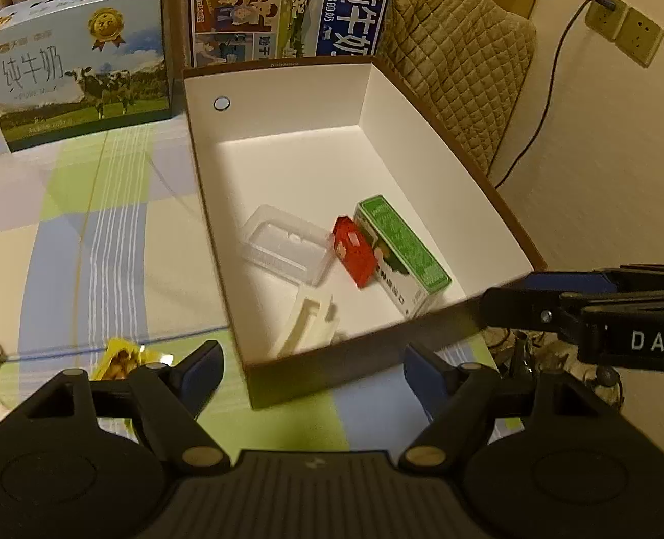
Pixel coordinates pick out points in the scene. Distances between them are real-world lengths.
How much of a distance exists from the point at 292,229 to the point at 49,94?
388mm

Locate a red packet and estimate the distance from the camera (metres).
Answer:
(355, 255), 0.359 metres

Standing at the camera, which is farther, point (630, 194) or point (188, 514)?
point (630, 194)

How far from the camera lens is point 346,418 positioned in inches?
11.96

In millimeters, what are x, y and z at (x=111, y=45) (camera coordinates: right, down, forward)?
(-273, -278, 354)

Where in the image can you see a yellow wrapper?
[122, 363]

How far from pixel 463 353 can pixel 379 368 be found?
0.096m

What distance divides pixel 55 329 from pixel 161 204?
18.5 cm

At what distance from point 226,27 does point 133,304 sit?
1.285ft

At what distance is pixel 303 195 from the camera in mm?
436

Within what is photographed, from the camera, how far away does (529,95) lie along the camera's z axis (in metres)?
0.719

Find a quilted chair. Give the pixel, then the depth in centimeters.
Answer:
(457, 65), 63.3 centimeters

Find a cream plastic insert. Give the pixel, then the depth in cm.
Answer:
[306,324], 33.2 cm

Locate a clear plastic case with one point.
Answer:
[286,250]

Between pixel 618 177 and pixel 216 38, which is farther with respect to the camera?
pixel 618 177

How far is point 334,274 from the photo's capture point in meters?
0.382

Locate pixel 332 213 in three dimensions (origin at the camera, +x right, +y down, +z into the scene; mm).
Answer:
(1, -64, 427)

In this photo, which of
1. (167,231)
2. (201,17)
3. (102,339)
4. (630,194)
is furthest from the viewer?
(630,194)

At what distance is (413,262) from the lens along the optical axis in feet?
1.094

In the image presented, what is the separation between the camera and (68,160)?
0.413 meters

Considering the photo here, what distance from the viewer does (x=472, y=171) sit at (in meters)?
0.340

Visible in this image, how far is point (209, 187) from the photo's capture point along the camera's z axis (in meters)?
0.418

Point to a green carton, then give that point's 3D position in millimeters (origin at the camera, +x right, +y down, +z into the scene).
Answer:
(402,250), at (63, -17, 339)
